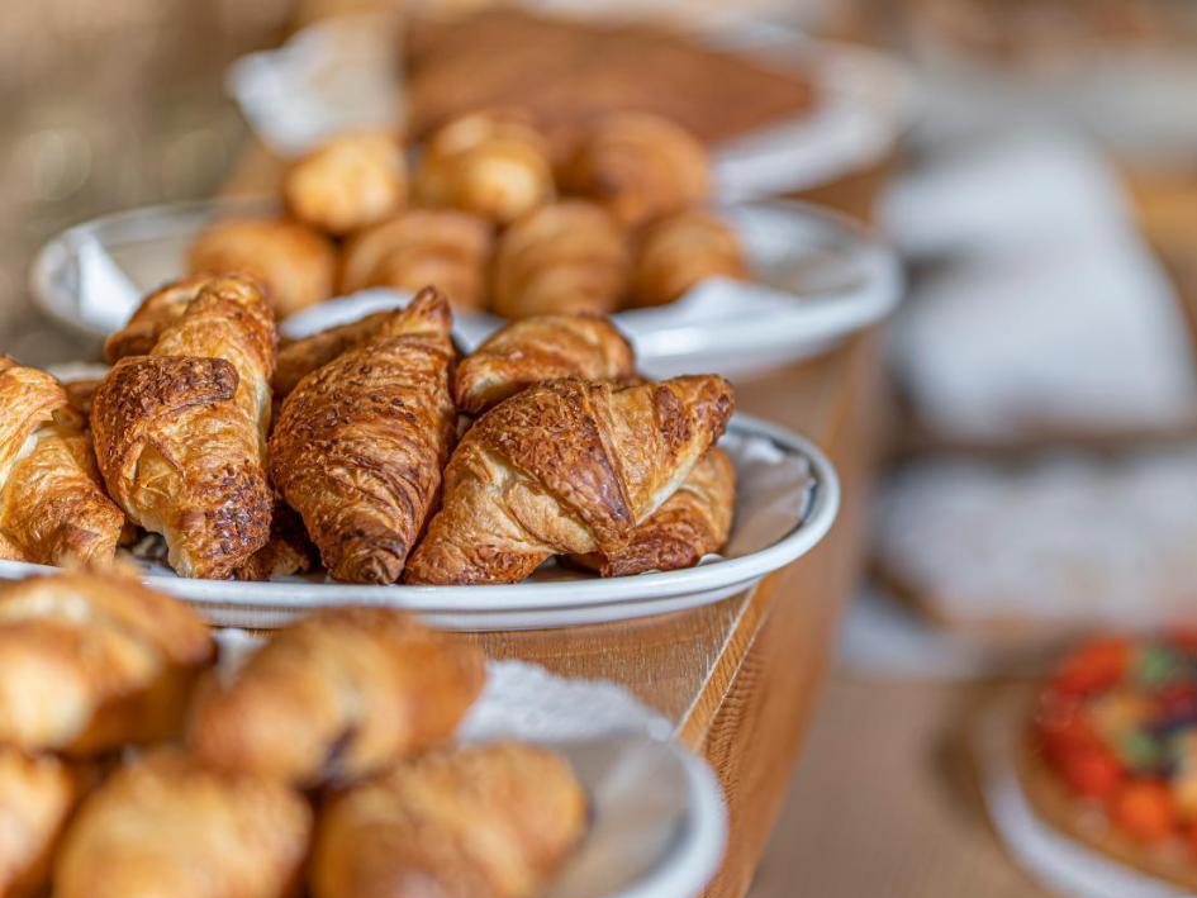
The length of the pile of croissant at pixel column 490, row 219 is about 8 in.
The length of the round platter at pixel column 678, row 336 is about 14 in.
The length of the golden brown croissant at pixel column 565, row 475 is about 4 in.
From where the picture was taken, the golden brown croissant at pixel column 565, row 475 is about 31 in away.
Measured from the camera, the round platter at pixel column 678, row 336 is 39 in away.
